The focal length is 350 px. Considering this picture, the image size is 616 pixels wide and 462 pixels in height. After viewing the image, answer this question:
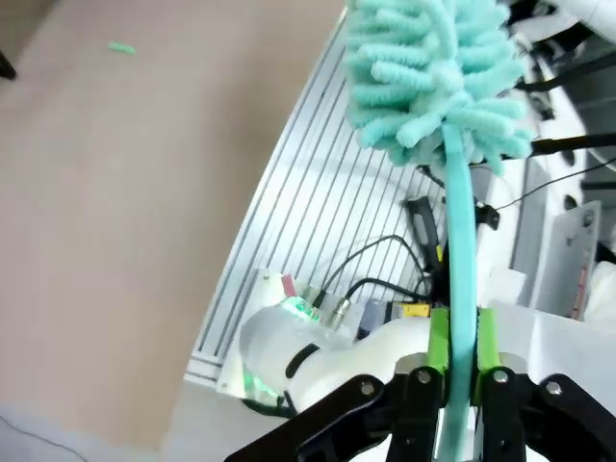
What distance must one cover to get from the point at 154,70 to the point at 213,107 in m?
0.091

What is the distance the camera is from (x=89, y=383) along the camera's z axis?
12.76 inches

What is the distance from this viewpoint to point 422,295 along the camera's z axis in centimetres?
66.2

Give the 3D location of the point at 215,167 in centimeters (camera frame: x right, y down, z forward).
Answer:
(-12.4, -10.0, 41.0)

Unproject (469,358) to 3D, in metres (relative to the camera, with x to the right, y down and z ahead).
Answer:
(0.057, 0.040, 0.115)

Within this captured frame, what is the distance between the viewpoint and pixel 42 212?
30.2 cm

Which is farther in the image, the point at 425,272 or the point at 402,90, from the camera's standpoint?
the point at 425,272

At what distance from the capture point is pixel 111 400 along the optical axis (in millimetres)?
335

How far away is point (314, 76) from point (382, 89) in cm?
47.5

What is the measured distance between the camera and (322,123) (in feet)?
1.843

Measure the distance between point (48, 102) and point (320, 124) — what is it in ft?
1.373

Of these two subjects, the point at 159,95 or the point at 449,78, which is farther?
the point at 159,95

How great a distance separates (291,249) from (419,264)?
27.0 cm

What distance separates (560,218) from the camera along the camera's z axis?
2.447 feet

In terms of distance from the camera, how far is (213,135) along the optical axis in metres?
0.406

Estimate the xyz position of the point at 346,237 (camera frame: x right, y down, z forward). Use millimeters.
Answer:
(54, -19, 584)

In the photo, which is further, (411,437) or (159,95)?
(159,95)

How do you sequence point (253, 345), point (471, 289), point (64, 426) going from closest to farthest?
point (471, 289)
point (64, 426)
point (253, 345)

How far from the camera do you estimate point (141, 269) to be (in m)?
0.368

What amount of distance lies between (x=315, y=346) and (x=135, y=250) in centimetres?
24.1

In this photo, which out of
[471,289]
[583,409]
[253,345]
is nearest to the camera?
[583,409]

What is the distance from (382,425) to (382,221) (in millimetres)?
544

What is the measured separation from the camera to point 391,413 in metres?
0.098
